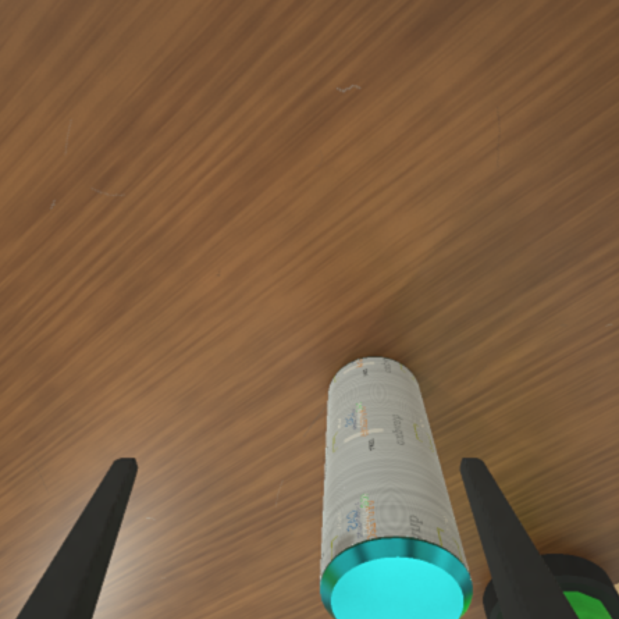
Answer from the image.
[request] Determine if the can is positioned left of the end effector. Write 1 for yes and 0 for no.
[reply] 0
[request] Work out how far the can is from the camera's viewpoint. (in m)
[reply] The can has a depth from the camera of 0.170 m.
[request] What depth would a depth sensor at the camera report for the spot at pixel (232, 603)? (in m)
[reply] The spot at pixel (232, 603) sits 0.376 m from the camera.
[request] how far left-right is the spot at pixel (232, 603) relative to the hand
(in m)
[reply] Measured sideways from the fingers, the position of the spot at pixel (232, 603) is 0.054 m to the left.
